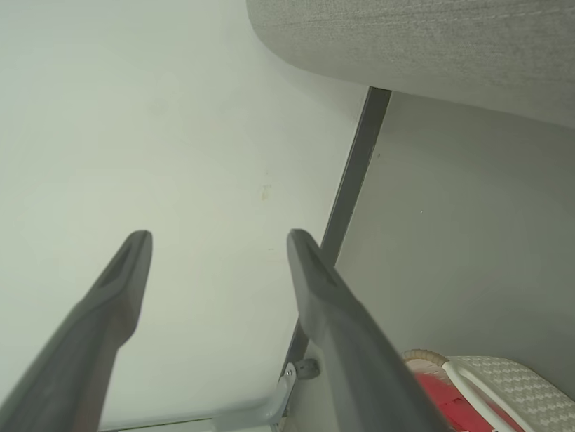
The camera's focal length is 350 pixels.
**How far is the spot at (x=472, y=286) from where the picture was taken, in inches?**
Estimated at 20.2 in.

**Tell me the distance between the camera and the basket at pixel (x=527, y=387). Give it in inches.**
Maybe 15.3 in.

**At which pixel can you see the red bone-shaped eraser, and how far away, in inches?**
I can't spot any red bone-shaped eraser.

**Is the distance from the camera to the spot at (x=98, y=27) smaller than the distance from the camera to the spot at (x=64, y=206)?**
yes

